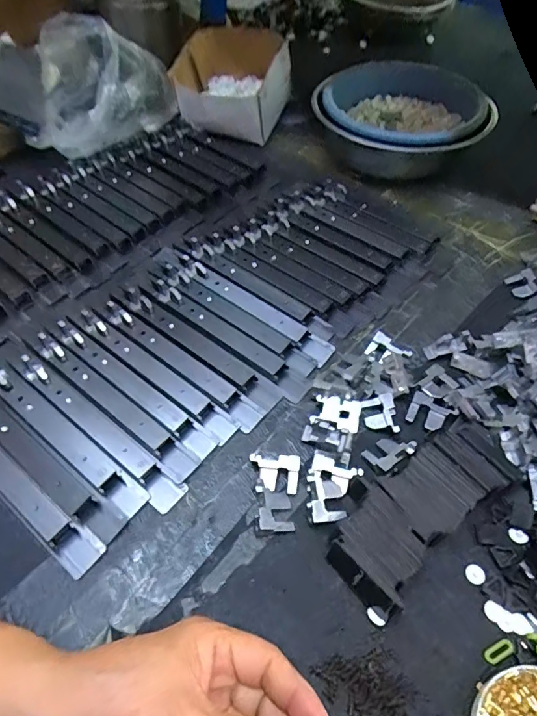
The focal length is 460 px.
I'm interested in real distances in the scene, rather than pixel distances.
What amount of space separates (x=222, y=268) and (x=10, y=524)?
0.926 feet

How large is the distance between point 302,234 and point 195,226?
12.4 centimetres

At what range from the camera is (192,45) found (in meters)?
0.619

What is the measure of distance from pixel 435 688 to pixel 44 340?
37.3 cm

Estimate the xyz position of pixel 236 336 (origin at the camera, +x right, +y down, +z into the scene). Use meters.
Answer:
(-0.028, -0.020, 0.417)

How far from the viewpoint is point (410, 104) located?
2.143 feet

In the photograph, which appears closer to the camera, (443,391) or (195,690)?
(195,690)

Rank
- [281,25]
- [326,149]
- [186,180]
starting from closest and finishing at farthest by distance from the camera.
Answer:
[186,180], [326,149], [281,25]

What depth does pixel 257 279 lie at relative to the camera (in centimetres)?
46.1

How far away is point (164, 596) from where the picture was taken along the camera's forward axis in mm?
293

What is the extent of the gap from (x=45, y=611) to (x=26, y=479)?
88mm

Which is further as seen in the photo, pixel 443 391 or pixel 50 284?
pixel 50 284

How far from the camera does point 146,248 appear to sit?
19.70 inches

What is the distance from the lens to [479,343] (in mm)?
417

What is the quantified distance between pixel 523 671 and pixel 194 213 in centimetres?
49.6

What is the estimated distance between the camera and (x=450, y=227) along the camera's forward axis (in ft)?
1.766

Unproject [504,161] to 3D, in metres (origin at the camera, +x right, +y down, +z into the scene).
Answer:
(0.367, -0.306, 0.722)

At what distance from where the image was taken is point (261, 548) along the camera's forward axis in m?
0.314

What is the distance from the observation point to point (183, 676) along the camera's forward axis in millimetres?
210

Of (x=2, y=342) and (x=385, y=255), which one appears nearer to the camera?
(x=2, y=342)

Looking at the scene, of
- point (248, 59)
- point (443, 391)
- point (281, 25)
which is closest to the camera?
point (443, 391)

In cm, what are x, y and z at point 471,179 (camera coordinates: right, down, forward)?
(30.9, -27.2, 70.9)

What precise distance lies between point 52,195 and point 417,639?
1.810ft
